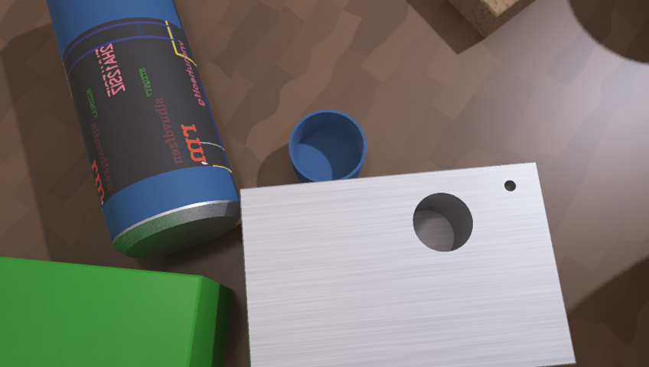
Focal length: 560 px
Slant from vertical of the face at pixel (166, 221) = 45 deg
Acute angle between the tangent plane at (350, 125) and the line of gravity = 1 deg
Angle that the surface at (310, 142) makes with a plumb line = 90 deg
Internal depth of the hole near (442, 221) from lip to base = 3 cm
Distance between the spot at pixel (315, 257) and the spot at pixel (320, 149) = 7 cm
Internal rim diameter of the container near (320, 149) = 3 cm
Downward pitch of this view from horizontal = 75 deg
